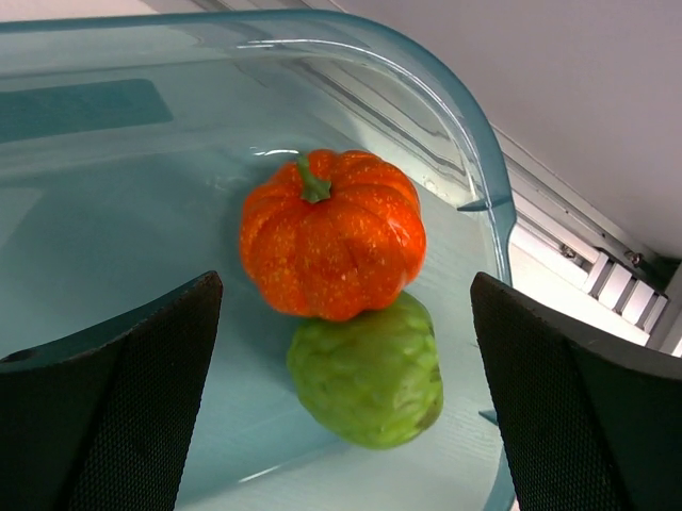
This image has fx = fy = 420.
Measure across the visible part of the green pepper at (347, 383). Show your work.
True span ≈ 6.6 cm
Opposite edges: (298, 398), (437, 358)
Span in the image = √((437 - 298)² + (398 - 358)²) = 145 px
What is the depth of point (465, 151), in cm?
15.6
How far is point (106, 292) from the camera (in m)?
0.201
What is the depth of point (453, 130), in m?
0.154
